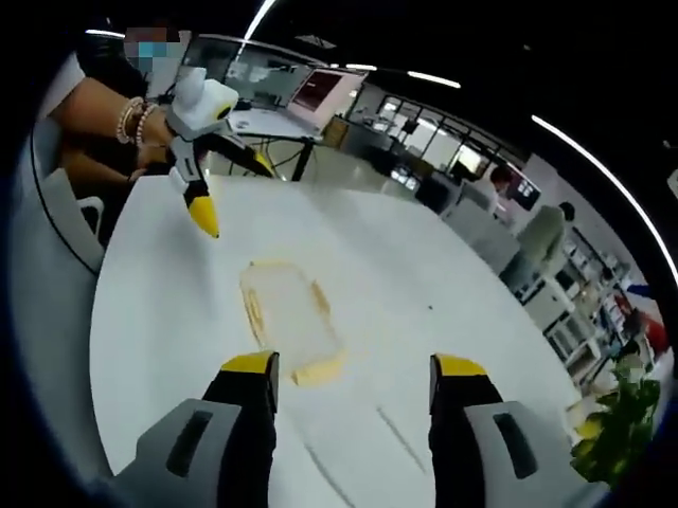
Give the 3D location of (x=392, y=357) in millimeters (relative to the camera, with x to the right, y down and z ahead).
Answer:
(68, 150, 311)

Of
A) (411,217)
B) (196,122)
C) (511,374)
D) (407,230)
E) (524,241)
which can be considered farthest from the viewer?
(524,241)

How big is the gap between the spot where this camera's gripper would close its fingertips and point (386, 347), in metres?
0.216

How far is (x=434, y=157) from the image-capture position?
182.67 inches

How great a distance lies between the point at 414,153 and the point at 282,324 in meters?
5.437

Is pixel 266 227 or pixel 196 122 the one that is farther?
pixel 266 227

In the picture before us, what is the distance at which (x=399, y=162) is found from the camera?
4.665 m

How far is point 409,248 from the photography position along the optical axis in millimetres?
619

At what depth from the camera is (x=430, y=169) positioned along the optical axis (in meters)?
4.399

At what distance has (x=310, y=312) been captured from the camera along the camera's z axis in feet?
1.032

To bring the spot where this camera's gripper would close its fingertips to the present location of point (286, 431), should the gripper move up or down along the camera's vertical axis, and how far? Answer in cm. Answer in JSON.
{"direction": "down", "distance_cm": 12.7}

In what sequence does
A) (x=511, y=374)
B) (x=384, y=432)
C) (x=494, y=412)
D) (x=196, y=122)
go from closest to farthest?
1. (x=494, y=412)
2. (x=196, y=122)
3. (x=384, y=432)
4. (x=511, y=374)

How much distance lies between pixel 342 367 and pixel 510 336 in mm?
546

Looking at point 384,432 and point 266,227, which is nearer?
point 384,432

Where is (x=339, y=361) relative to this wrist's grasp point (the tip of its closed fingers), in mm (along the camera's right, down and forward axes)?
(-22, 80, 144)

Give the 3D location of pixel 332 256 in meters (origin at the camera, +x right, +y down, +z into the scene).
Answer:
(-0.030, -0.003, 0.438)

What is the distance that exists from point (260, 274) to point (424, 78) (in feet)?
19.826

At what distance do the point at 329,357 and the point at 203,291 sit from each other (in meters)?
0.192

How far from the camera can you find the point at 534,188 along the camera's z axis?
220.4cm

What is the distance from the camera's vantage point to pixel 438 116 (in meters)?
4.245

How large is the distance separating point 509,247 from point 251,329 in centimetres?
134.7

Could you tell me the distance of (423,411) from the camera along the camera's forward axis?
252 millimetres

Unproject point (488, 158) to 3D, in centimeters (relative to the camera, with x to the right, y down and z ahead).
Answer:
(329.6, -233.1, 410.1)

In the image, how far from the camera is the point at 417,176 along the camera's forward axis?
4518 mm

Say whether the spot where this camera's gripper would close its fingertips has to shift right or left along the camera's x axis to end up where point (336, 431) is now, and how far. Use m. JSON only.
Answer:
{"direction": "left", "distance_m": 0.024}

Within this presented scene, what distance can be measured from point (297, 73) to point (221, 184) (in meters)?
5.615

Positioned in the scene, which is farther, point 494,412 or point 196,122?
point 196,122
